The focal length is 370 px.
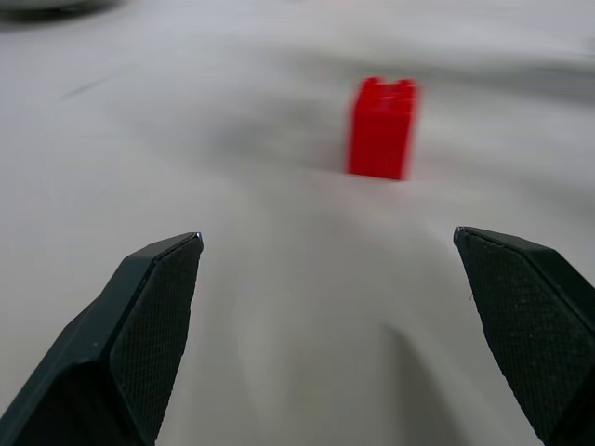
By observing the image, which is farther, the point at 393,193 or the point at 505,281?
the point at 393,193

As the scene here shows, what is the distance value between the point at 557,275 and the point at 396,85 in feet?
0.446

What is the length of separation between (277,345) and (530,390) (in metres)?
0.074

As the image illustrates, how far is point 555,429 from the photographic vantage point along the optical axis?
2.50 inches

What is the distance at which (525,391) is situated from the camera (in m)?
0.071

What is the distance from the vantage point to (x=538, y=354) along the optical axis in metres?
0.068

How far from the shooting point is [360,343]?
4.84 inches

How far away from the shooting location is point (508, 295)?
7.7 cm

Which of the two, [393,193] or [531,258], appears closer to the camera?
[531,258]

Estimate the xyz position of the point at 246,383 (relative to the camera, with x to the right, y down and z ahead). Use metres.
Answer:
(-0.016, 0.049, 0.112)

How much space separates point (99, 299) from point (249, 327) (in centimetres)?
6.8

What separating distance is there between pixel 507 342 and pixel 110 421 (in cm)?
7.8

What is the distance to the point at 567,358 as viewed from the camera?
2.40 inches

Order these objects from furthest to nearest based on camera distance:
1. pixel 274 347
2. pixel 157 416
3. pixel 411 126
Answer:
pixel 411 126 > pixel 274 347 > pixel 157 416

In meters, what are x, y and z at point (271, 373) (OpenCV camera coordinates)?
(-0.008, 0.047, 0.116)

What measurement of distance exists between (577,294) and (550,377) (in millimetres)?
16

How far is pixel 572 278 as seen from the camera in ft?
0.218

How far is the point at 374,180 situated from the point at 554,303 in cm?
13.1

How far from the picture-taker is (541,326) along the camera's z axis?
67mm

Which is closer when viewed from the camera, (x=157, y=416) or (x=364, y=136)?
(x=157, y=416)

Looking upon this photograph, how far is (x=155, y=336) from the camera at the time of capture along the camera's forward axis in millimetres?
69

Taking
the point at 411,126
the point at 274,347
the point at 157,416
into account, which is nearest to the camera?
the point at 157,416

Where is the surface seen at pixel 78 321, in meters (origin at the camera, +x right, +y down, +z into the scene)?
(-0.037, 0.017, 0.062)
